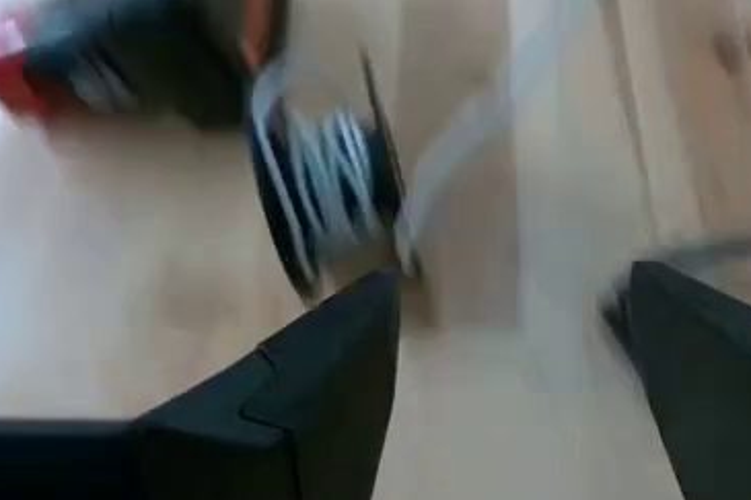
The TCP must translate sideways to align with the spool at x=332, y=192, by 4.4 cm to the left.
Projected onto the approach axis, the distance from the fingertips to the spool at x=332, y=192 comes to 7.6 cm.
